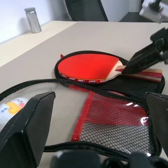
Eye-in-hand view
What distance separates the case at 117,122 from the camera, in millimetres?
216 mm.
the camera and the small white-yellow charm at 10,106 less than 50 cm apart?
Yes.
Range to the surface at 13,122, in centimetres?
6.4 cm.
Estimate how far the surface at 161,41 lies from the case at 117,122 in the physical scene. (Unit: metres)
0.146 m.
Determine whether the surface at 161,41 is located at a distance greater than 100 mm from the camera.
Yes.
